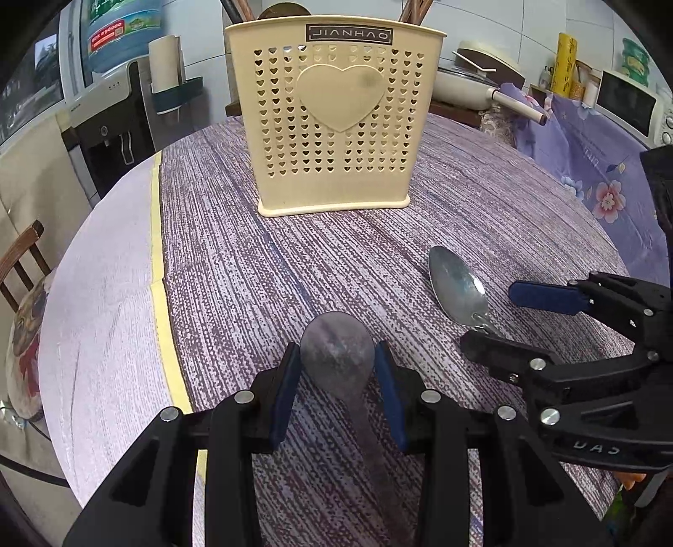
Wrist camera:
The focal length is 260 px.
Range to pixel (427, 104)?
approx. 0.144 m
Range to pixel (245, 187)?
approx. 0.237 m
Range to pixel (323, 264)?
approx. 0.170 m
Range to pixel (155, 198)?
approx. 0.231 m
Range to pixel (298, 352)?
approx. 0.115 m
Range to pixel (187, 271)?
approx. 0.162 m
